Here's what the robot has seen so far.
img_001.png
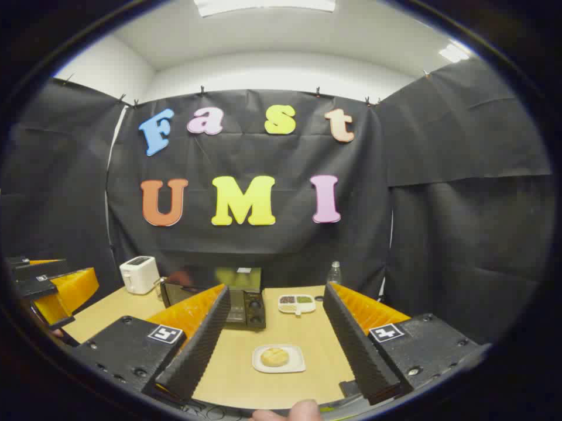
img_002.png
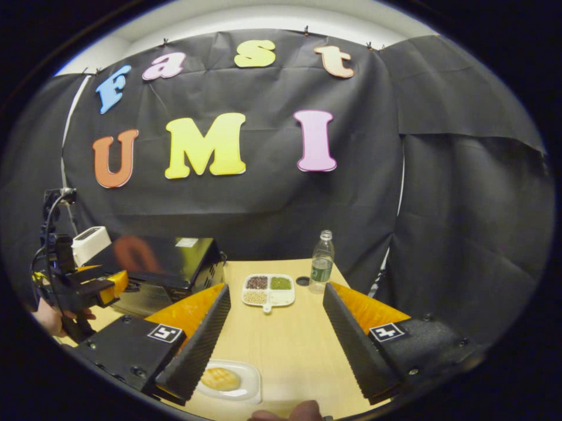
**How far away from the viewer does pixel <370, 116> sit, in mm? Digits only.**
705

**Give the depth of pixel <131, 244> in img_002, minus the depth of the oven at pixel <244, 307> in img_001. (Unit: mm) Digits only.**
-102

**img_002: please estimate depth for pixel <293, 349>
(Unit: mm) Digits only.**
307

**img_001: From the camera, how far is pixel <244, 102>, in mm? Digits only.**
1019

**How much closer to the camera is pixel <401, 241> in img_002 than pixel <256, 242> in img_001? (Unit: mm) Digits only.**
246

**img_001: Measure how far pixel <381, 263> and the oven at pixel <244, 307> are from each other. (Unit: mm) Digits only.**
922

